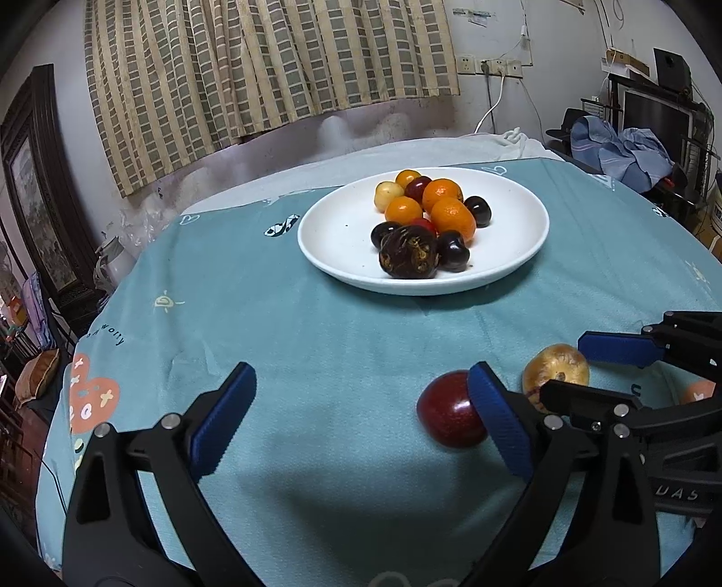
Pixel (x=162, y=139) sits 30.9 in from the camera.
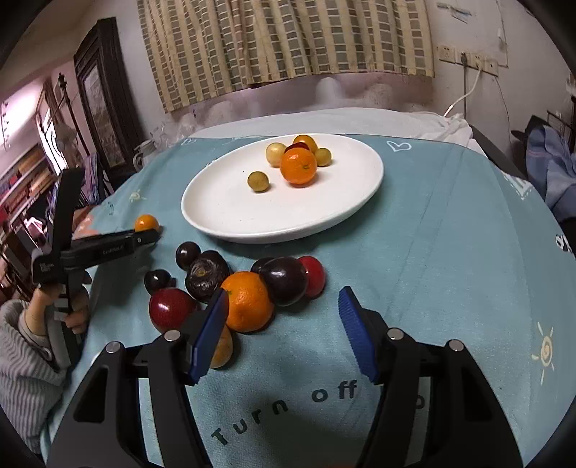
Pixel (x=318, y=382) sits 4.5 in from the camera.
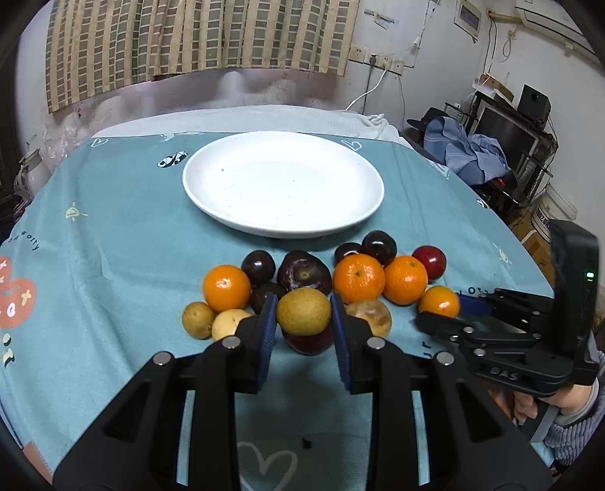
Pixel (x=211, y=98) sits 33.8 in from the camera.
